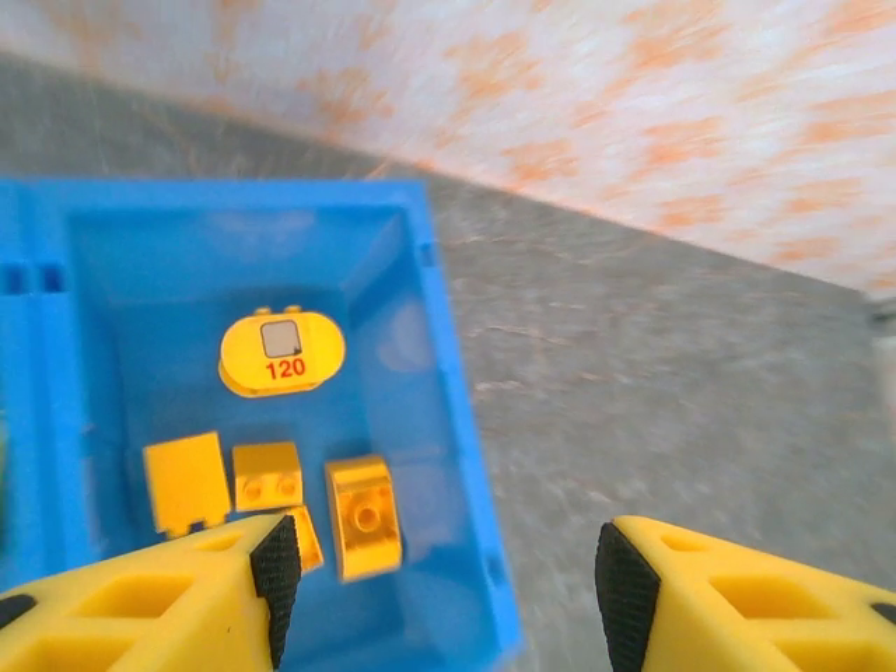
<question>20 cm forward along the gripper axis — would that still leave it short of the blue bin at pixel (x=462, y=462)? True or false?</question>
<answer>false</answer>
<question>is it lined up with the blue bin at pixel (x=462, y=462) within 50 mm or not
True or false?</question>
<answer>false</answer>
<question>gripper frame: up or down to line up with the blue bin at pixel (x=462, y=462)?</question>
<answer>down</answer>
